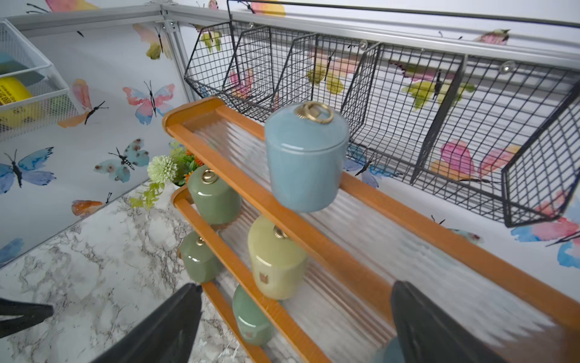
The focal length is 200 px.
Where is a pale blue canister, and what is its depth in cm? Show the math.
Location: (307, 130)
Edges: (306, 102), (306, 212)
Size in the image = 212 − 102 = 110 px
Physical size ≈ 9.4 cm
Distance from the camera = focal length × physical size ÷ size in the image = 200 × 9.4 ÷ 110 = 17.1 cm
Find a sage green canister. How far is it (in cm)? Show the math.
Location: (216, 198)
Edges: (189, 177), (234, 218)
Size in the image = √((234 − 189)² + (218 − 177)²) = 61 px
Physical size ≈ 9.8 cm
Distance from the camera = focal length × physical size ÷ size in the image = 200 × 9.8 ÷ 61 = 32.1 cm
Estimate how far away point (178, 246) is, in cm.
49.7
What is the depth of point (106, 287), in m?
0.430
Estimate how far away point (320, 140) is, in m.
0.159
